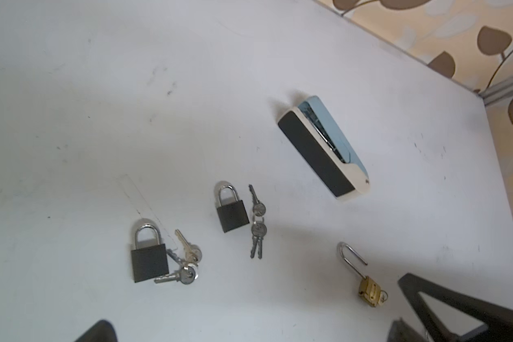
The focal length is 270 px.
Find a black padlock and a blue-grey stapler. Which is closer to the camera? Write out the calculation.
Black padlock: at (149, 259), depth ≈ 26.3 cm
Blue-grey stapler: at (309, 126), depth ≈ 36.2 cm
Compare the depths: 26.3 < 36.2
Closer: black padlock
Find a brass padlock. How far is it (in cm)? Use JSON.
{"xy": [372, 292], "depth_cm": 37.0}
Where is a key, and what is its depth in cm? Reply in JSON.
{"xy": [258, 209], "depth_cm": 33.7}
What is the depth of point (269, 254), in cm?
33.1
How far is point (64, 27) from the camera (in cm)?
29.5
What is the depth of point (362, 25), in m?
0.590
